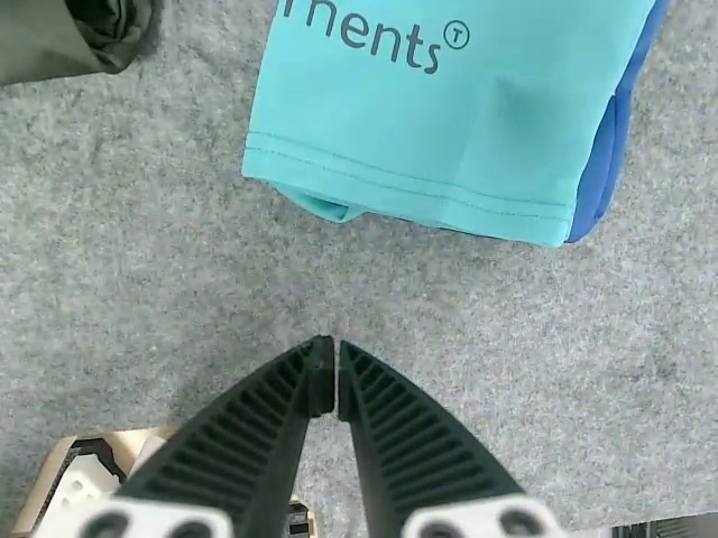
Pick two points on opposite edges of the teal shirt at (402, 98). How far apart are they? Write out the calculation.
Real span ≈ 16.3 cm
Edge pixels: (258, 82), (627, 125)
Apparent span = sqrt((627 - 258)^2 + (125 - 82)^2) = 371 px
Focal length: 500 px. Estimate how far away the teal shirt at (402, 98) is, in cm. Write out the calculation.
Depth = focal length * real span / apparent span = 500 * 16.3 / 371 = 22.0 cm
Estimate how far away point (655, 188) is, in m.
0.273
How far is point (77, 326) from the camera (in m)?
0.241
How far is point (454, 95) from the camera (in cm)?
21.2
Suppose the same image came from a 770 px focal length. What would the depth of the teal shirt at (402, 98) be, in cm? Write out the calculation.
Depth = focal length * real span / apparent span = 770 * 16.3 / 371 = 33.8 cm
